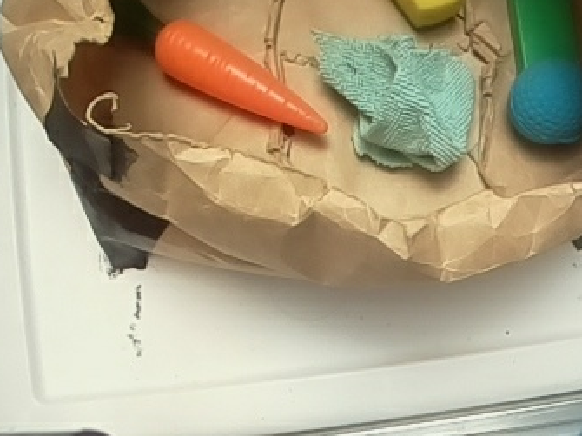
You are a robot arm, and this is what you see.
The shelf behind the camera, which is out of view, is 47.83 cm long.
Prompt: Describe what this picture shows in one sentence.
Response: An open brown paper bag on a white surface holds a toy carrot, a crumpled teal cloth, a blue ball, and green and yellow objects.

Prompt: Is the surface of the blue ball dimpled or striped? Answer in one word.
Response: Dimpled

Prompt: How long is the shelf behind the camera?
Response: 47.83 cm

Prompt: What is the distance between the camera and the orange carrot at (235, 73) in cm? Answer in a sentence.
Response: Its depth is about 28.7 centimetres.

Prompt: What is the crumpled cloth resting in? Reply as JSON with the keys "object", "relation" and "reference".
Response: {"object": "crumpled cloth", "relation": "in", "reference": "brown paper bag"}

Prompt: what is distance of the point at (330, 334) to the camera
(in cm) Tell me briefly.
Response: Roughly 28.8 centimetres.

